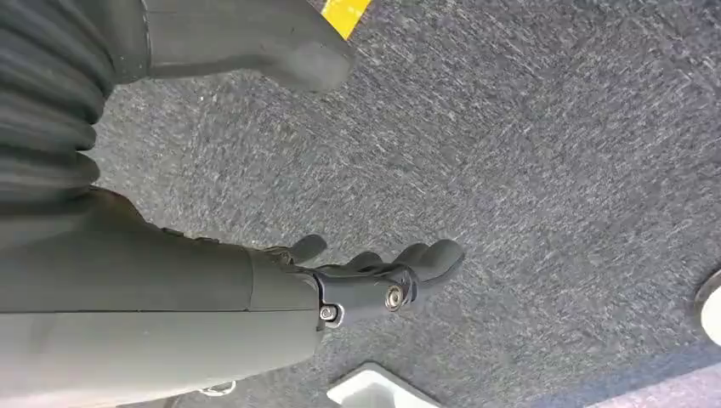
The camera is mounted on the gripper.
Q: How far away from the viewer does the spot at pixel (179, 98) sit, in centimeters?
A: about 75.1 centimeters
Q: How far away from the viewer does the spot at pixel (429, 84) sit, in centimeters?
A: about 63.3 centimeters
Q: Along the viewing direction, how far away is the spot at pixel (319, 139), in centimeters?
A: about 73.5 centimeters
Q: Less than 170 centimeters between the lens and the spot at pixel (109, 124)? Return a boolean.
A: true
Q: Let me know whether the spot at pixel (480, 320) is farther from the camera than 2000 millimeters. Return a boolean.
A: false
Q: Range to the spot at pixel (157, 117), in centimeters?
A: about 78.7 centimeters
